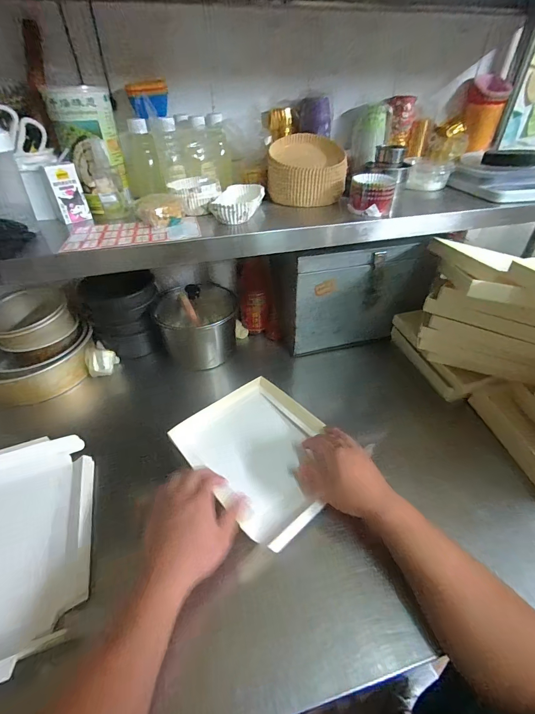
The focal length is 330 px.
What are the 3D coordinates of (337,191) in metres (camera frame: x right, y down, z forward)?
(0.132, -0.313, 0.618)

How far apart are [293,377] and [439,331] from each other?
1.192 ft

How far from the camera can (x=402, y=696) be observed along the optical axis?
827mm

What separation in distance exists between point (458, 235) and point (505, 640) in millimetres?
914

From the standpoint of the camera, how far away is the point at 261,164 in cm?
67.1

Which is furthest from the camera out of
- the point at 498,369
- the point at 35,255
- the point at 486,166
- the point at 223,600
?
the point at 486,166

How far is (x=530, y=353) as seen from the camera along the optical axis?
1.733 feet

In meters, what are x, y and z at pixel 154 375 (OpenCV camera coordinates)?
(-0.264, 0.043, 0.763)

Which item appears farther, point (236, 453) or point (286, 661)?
point (236, 453)

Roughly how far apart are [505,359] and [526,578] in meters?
0.324

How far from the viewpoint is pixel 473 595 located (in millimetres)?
362

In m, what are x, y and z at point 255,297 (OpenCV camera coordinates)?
(-0.029, -0.146, 0.801)

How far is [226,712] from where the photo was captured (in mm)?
345

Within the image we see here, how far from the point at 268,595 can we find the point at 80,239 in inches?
22.97

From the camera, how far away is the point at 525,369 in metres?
0.551

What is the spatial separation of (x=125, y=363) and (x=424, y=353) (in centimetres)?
65.5

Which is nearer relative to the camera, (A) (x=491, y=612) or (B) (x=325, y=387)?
(A) (x=491, y=612)

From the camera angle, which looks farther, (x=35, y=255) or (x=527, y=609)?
(x=35, y=255)

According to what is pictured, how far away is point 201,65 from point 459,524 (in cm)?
92.1

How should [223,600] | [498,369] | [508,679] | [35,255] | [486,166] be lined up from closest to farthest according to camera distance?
1. [508,679]
2. [223,600]
3. [35,255]
4. [498,369]
5. [486,166]

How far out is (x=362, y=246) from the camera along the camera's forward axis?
648 millimetres

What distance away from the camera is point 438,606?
379 mm

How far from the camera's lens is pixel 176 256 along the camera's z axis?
0.776 meters
